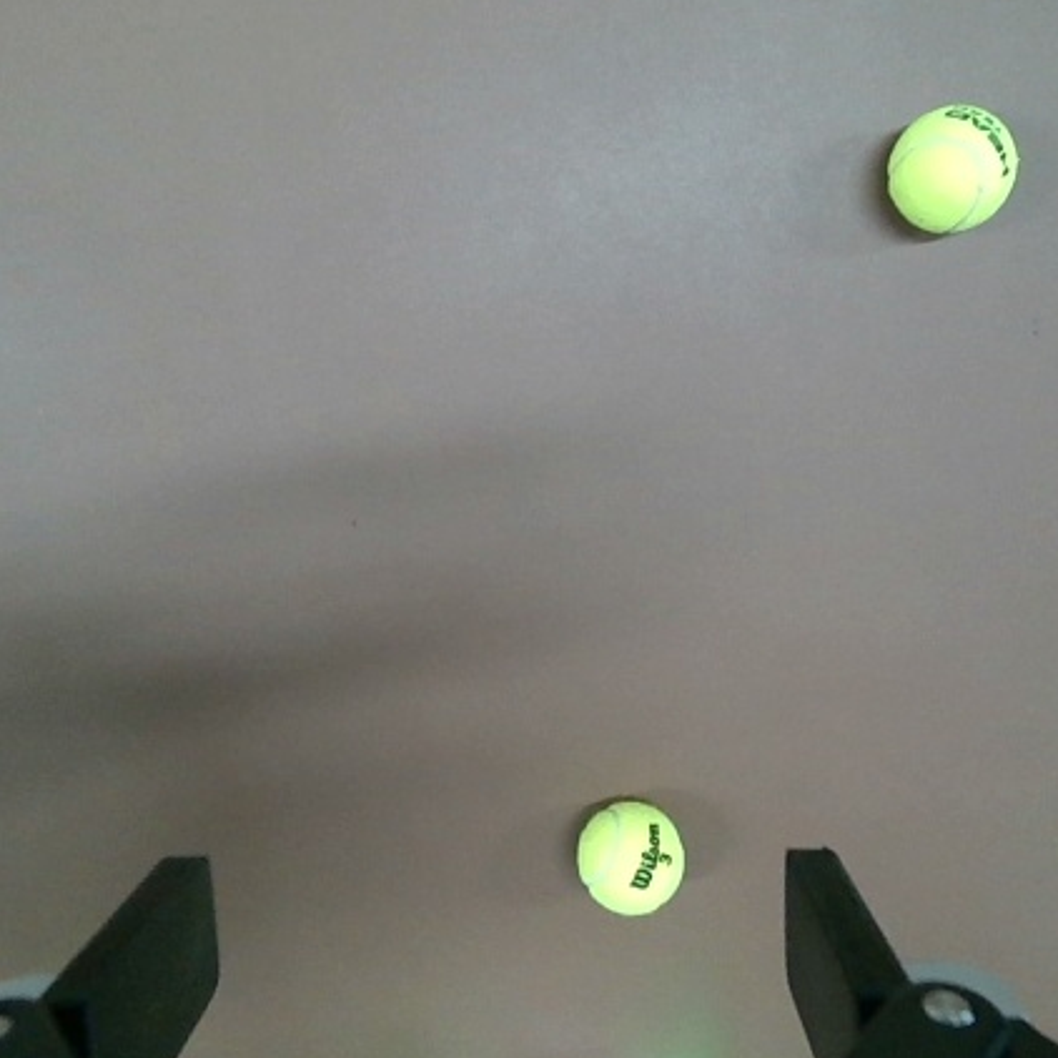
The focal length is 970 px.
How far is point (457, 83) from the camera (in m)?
0.545
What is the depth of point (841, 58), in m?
0.547
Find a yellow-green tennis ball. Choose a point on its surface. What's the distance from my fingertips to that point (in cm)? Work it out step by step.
Where the fingertips would meet: at (501, 866), depth ≈ 16.4 cm
Yellow-green tennis ball: at (951, 164), depth ≈ 51.2 cm
Forward = object depth - fingertip depth = 51.2 - 16.4 = 34.8 cm
Right of the fingertips ≈ 21.6 cm
Down from the fingertips ≈ -24.5 cm
Straight-line distance = √(forward² + right² + down²) = √(34.8² + 21.6² + (-24.5)²) = 47.7 cm
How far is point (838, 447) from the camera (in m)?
0.596
